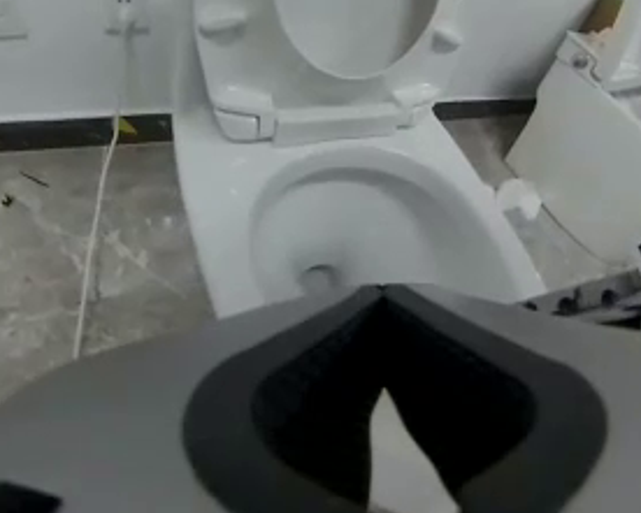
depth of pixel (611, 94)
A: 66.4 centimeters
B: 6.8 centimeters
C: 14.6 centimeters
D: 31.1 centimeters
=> A
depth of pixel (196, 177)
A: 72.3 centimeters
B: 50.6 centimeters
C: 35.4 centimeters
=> C
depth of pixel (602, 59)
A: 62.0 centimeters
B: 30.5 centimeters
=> A
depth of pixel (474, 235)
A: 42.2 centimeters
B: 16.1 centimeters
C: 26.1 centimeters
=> A
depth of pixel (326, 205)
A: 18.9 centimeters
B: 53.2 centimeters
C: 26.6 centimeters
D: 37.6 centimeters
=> B
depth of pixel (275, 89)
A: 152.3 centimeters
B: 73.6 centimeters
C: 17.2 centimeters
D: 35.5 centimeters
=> D
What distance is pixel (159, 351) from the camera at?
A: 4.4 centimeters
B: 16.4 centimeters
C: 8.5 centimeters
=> C
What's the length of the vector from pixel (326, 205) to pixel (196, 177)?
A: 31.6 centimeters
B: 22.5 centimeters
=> B
